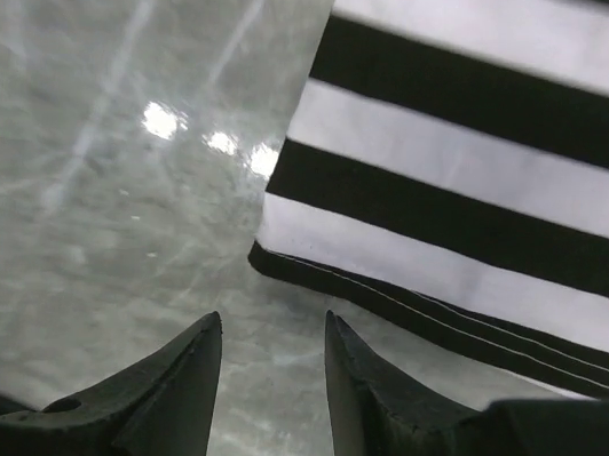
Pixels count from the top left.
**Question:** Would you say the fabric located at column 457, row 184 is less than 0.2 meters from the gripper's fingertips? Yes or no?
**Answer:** Yes

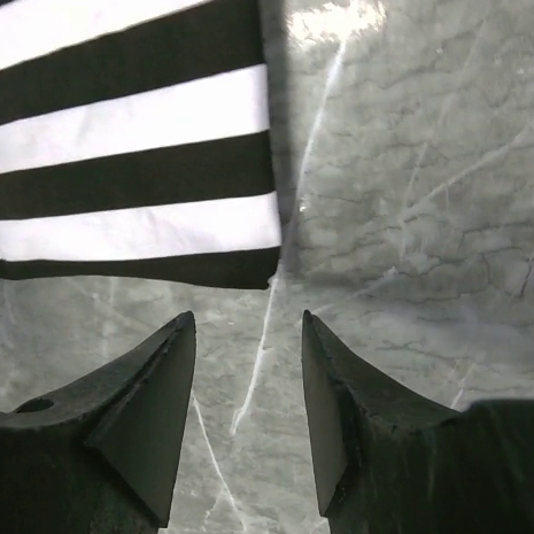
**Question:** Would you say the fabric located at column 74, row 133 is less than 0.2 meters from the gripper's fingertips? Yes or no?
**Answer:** Yes

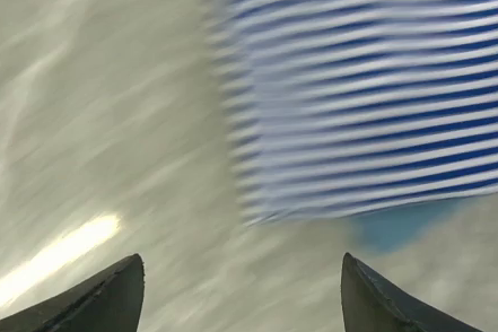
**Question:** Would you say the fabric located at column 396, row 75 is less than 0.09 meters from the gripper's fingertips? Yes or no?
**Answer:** No

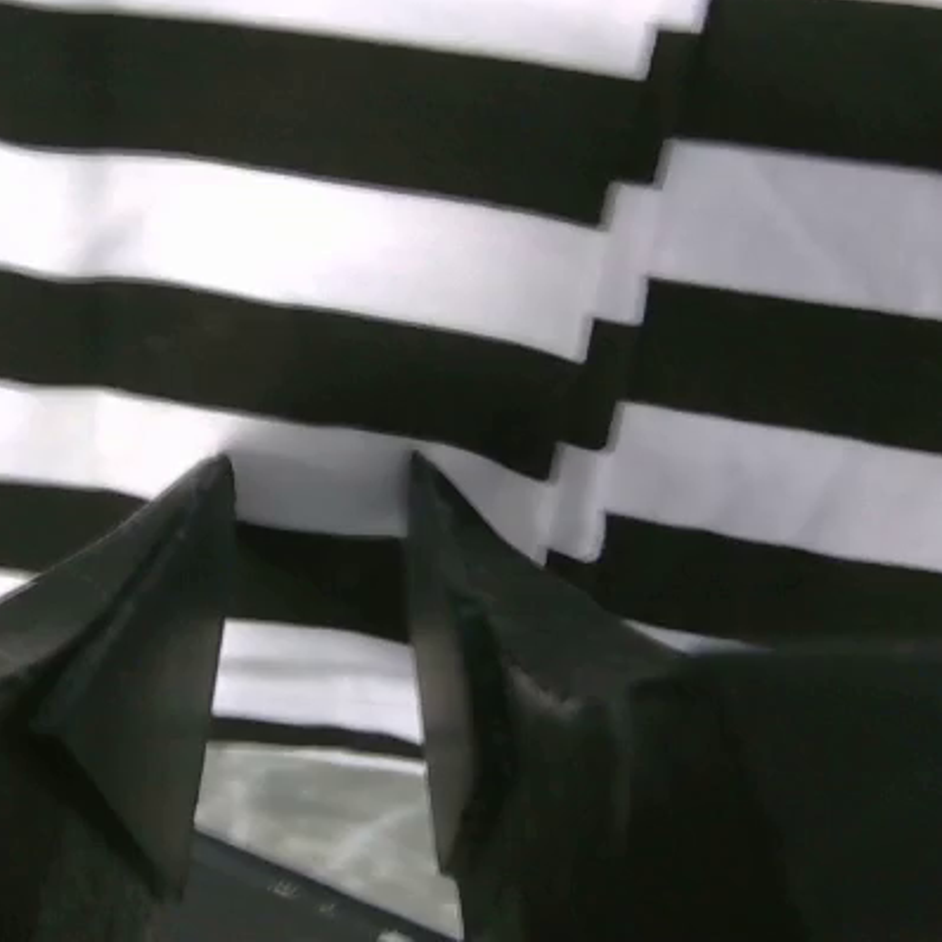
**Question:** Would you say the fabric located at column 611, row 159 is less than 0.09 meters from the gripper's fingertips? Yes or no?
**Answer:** Yes

